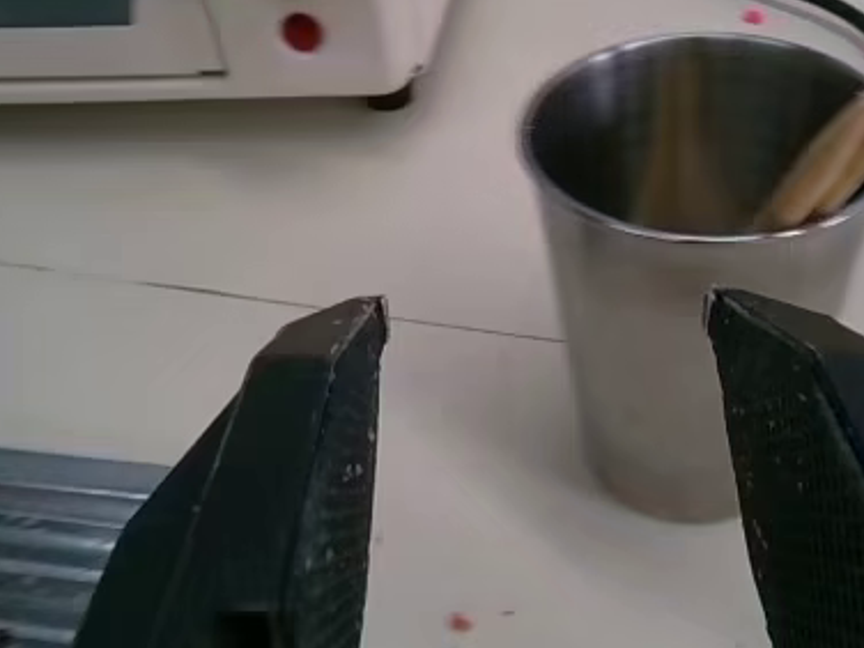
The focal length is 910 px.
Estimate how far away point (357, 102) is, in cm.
33.4
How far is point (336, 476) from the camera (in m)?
0.07
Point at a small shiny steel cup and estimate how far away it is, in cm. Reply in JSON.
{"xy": [635, 281], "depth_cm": 15.3}
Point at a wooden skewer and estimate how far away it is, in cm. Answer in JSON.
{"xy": [828, 152], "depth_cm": 15.5}
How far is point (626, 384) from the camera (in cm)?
17.3
